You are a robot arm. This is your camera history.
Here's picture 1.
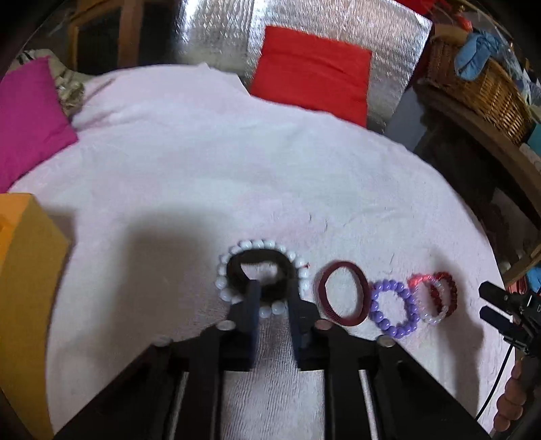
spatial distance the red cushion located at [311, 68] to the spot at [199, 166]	57.2 centimetres.
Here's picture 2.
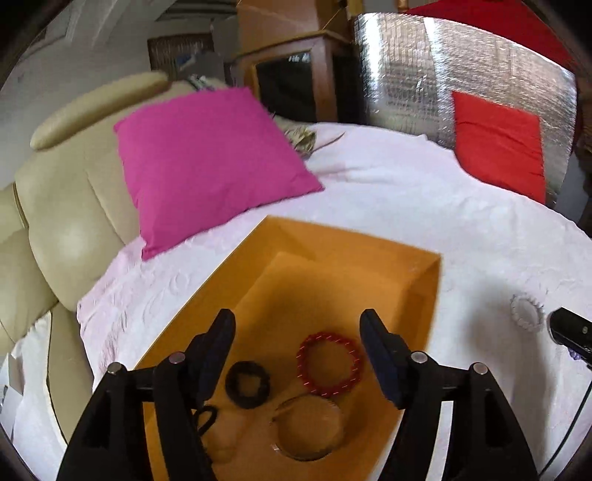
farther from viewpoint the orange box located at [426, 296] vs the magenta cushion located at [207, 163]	The magenta cushion.
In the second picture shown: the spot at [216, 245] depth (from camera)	35.4 centimetres.
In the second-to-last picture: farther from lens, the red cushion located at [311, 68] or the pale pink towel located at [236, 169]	The red cushion.
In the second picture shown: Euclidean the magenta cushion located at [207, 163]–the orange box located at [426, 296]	38.6 centimetres.
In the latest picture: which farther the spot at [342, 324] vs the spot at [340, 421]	The spot at [342, 324].
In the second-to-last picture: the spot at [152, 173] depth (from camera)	20.1 centimetres.
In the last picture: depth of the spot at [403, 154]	47.5 centimetres.
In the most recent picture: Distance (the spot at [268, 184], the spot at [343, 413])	38.1 centimetres.
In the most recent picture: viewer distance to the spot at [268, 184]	41.2 centimetres.
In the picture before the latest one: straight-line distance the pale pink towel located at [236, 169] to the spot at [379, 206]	18.1 centimetres.
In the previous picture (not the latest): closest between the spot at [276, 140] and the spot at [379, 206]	The spot at [379, 206].
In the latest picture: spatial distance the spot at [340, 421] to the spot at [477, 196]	52.3 centimetres.
